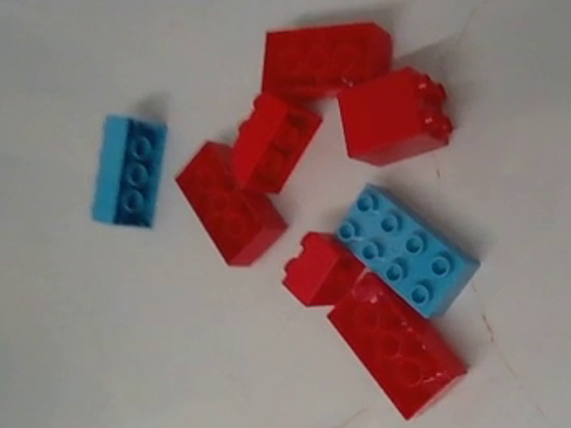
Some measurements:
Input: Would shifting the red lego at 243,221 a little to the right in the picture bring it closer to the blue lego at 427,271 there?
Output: Yes.
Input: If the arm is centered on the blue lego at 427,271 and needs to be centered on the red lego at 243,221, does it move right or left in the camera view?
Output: Left.
